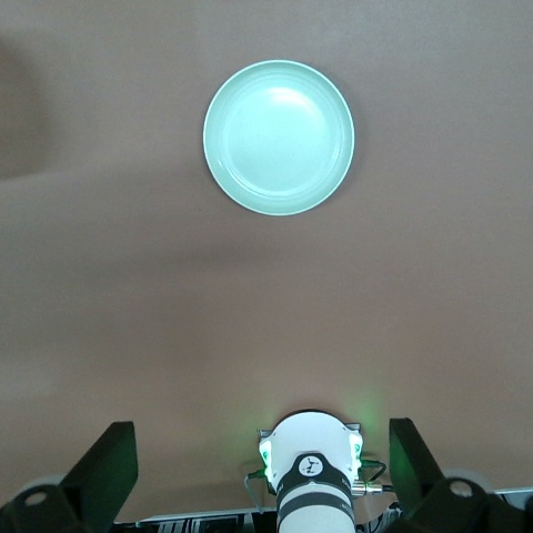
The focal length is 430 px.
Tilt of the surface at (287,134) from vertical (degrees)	90
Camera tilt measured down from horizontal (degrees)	67
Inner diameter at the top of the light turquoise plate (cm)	18.2
